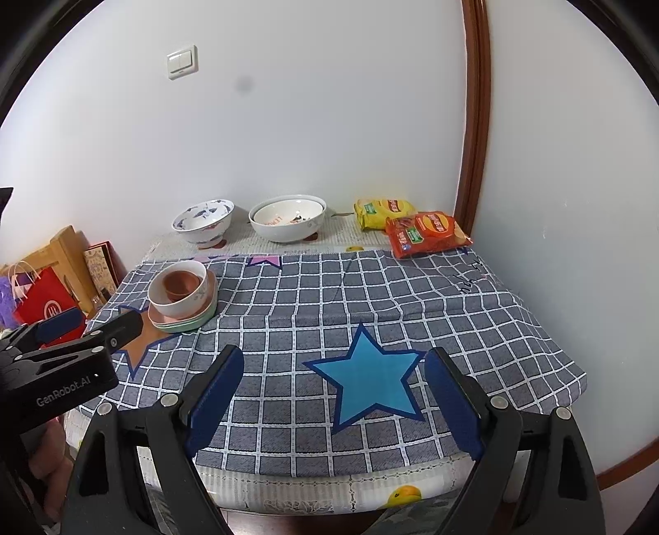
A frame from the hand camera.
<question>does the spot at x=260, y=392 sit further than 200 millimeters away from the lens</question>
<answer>Yes.</answer>
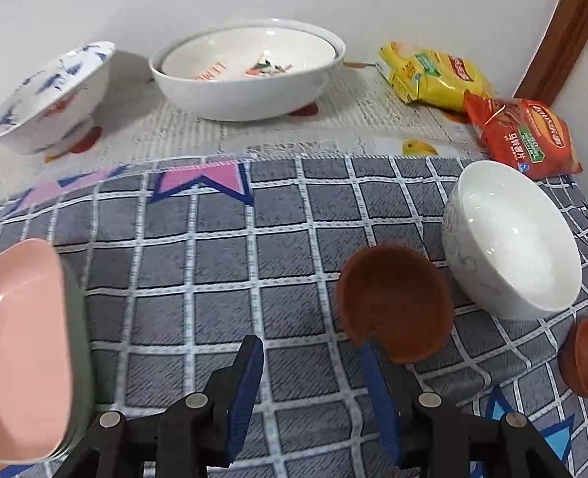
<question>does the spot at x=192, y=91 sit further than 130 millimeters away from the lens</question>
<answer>Yes.</answer>
